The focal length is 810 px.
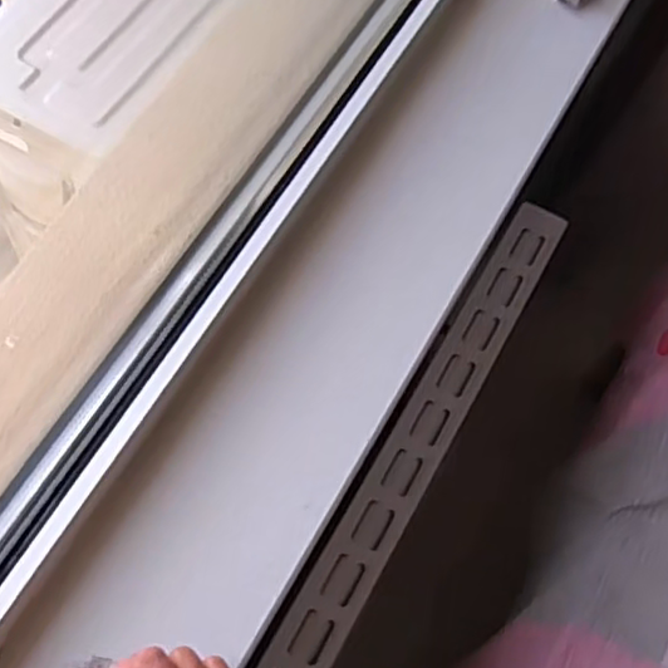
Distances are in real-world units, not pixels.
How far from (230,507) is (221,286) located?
169mm

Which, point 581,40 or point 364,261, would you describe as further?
point 581,40

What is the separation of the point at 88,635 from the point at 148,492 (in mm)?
111

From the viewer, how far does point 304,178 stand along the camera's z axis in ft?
2.25

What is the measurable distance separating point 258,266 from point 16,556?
28.1cm

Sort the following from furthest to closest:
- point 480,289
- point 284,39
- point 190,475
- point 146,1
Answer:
point 146,1, point 480,289, point 284,39, point 190,475

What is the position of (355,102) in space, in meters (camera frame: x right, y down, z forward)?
(0.016, -0.192, 0.722)

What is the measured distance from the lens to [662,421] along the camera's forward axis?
0.97 m

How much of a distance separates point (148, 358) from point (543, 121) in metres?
0.43

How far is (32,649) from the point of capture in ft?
1.68

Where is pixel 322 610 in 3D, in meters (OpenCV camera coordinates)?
(-0.012, 0.280, 0.795)

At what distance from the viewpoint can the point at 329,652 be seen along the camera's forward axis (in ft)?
2.53

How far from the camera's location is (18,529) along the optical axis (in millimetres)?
514

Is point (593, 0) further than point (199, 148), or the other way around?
point (593, 0)

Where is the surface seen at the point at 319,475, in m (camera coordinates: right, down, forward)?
(-0.012, 0.107, 0.605)

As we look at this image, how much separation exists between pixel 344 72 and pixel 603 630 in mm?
592

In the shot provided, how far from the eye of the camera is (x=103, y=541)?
55.4 cm

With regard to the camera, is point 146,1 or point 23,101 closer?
point 23,101

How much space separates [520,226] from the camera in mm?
1034

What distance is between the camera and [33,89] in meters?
1.06

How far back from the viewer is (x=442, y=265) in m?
0.71

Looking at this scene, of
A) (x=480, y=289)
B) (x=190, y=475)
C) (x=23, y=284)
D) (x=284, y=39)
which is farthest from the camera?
(x=480, y=289)

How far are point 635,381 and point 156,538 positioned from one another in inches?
28.27
